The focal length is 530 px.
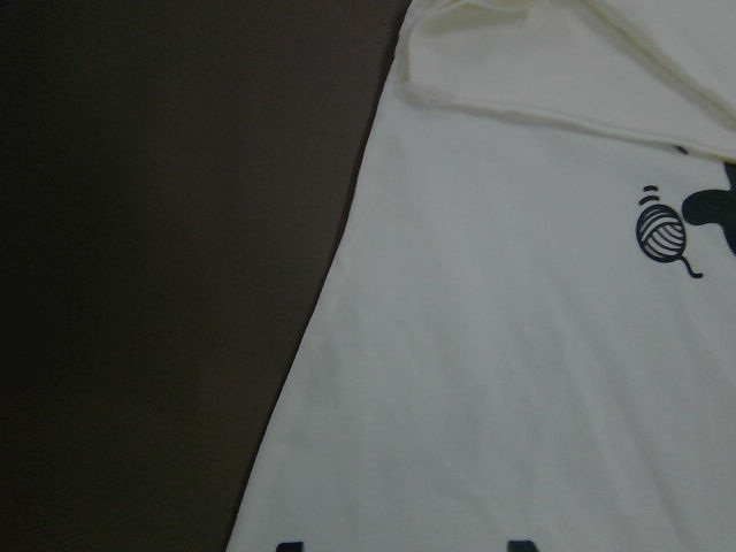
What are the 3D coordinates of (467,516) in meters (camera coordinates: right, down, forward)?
(0.045, 0.108, 0.242)

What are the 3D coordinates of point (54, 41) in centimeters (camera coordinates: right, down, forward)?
(-12.8, -9.7, 21.7)

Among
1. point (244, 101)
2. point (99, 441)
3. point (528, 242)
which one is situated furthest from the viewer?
point (528, 242)

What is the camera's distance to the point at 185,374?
22.0 cm

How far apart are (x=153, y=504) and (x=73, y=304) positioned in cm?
8.6

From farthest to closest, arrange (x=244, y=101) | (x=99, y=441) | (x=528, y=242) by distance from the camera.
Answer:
(x=528, y=242) > (x=244, y=101) > (x=99, y=441)

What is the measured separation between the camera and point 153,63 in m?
0.225

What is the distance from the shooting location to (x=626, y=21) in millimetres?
278

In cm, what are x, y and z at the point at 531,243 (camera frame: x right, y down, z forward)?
(7.9, -1.7, 25.9)

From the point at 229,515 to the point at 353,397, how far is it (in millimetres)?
70

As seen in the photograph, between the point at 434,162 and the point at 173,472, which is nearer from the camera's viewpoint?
the point at 173,472

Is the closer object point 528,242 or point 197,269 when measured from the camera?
point 197,269

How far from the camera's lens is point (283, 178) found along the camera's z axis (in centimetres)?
23.4

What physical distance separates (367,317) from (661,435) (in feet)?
0.533

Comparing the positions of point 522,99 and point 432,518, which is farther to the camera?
point 522,99

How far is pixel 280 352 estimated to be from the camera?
9.04 inches

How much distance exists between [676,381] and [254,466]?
0.696ft

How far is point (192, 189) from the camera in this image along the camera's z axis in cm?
22.5

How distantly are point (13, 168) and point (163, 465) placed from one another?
0.132 meters

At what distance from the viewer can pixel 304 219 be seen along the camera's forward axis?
23.6cm

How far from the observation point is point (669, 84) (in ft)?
0.928

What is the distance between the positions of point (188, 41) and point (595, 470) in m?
0.271

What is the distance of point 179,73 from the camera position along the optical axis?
0.746 ft
